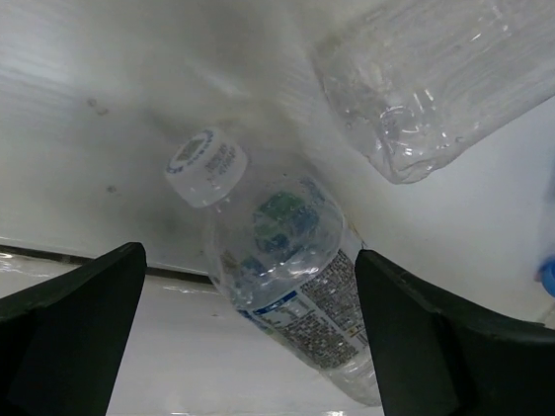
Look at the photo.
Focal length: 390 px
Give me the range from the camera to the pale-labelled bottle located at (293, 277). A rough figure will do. 6 in
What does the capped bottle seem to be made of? It seems to be made of clear plastic.
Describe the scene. A clear bottle with a white cap and a printed label lies on a pale, shiny surface, between two dark gripper fingers. Part of another clear container is at the upper right, and a bit of something blue shows at the right edge. A dark seam or gap runs across the surface at the left.
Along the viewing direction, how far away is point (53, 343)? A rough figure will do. 3 in
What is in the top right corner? It is part of a clear, empty-looking bottle.
